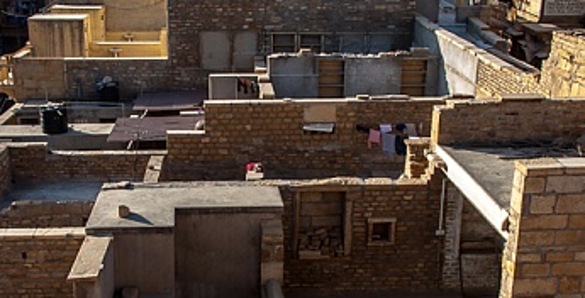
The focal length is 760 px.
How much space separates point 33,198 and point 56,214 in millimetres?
1734

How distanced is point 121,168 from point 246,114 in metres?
3.13

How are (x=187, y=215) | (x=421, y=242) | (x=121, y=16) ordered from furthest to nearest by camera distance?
(x=121, y=16)
(x=421, y=242)
(x=187, y=215)

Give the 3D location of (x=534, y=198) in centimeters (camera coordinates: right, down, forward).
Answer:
(247, 51, 798)

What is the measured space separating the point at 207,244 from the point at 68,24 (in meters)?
14.3

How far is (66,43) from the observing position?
2280 cm

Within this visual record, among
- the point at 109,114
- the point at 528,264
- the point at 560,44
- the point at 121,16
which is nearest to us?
the point at 528,264

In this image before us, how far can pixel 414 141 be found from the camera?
1271 cm

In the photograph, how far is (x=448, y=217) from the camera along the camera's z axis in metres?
12.2

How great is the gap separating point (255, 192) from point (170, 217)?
1.49 meters

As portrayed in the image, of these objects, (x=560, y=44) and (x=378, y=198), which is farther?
(x=560, y=44)

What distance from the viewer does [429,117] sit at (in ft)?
51.2

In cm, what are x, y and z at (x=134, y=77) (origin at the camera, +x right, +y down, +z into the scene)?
(-465, -212, 2193)

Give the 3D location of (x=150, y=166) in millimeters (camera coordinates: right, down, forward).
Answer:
(-2701, 337, 14167)

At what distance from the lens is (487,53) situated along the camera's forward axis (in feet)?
60.6

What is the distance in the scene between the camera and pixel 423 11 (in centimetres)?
2546

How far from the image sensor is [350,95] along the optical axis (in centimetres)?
1939

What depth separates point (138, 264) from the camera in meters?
9.78

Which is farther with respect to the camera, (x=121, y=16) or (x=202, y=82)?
(x=121, y=16)

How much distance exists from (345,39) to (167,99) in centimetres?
581

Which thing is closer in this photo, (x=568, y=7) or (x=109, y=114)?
(x=109, y=114)

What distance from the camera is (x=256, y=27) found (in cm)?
2242

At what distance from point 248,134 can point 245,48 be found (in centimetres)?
841
